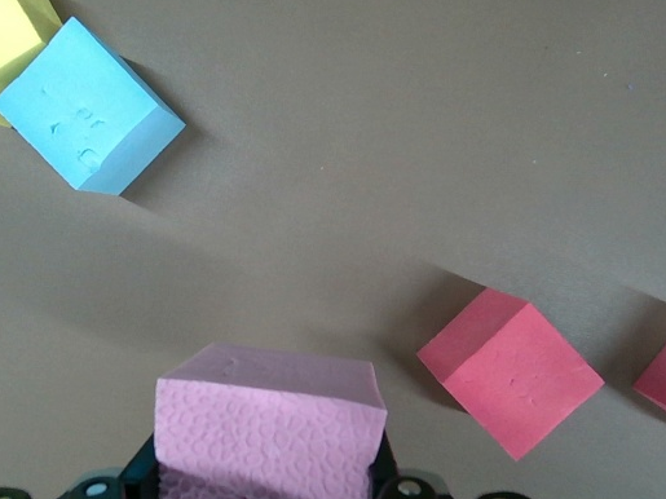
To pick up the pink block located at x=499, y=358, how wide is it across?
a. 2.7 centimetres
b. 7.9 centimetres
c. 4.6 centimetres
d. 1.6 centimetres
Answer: b
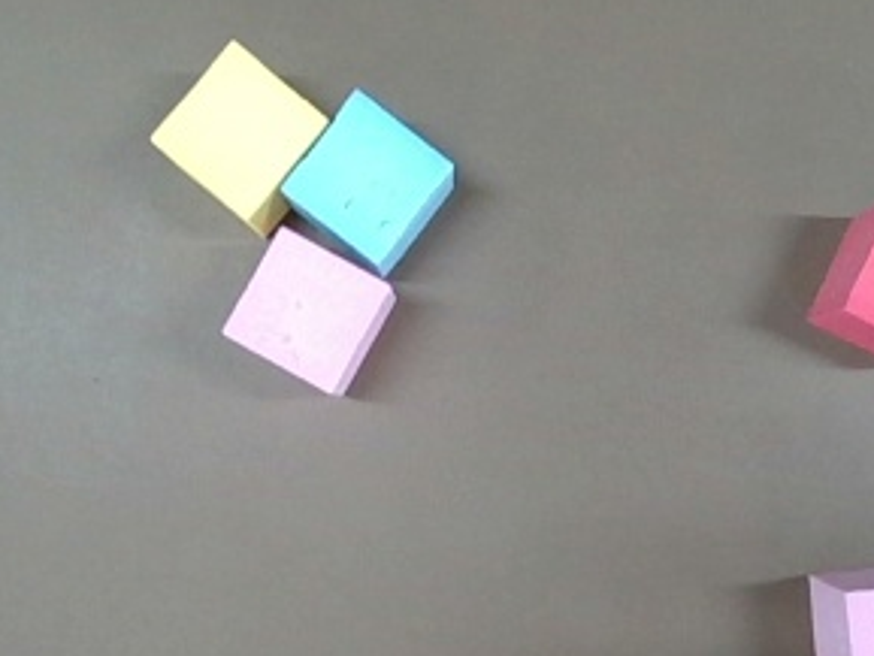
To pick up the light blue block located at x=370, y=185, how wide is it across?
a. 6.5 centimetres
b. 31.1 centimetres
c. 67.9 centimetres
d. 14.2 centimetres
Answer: a
